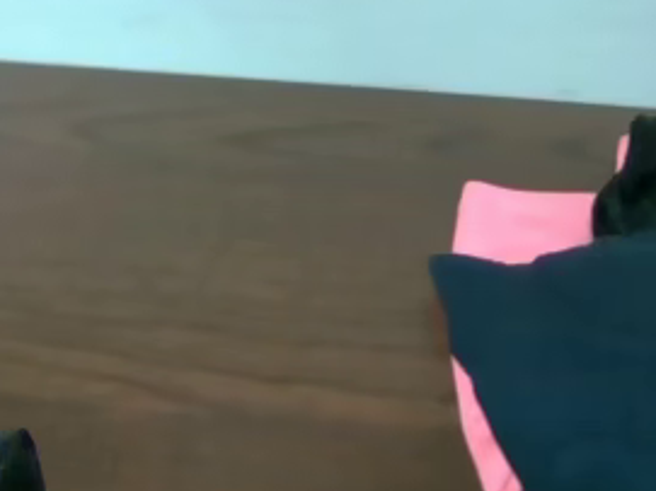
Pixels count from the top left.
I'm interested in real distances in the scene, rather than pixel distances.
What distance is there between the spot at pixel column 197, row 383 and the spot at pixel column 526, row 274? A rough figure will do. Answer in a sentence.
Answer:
I get 16cm.
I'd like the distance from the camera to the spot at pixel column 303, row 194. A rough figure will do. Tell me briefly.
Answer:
Roughly 48cm from the viewpoint.
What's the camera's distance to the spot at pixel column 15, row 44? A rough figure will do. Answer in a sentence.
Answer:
The spot at pixel column 15, row 44 sits about 63cm away.
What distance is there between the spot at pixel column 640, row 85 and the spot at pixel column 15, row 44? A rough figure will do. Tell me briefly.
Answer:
~48cm
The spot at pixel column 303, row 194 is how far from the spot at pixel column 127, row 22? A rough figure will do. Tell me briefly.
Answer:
Straight line: 24cm.
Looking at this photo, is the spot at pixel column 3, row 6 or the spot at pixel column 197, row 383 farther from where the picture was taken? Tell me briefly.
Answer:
Probably the spot at pixel column 3, row 6.
